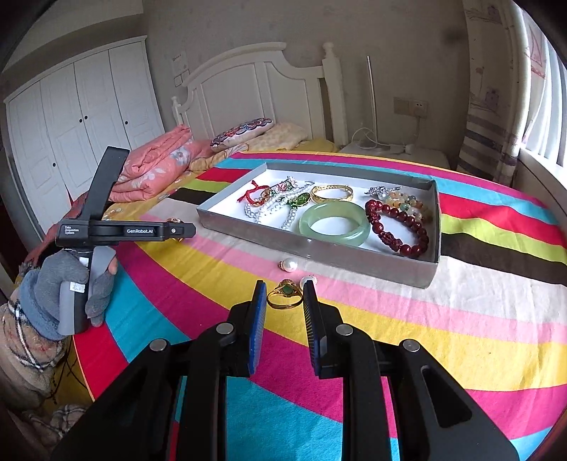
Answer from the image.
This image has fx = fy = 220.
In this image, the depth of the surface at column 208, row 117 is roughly 149.1 cm.
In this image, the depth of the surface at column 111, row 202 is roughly 109.8 cm.
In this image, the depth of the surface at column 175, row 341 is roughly 16.1 cm.
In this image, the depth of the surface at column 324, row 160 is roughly 44.0 cm.
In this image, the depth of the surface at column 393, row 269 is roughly 16.6 cm.
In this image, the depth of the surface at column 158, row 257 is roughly 26.7 cm.
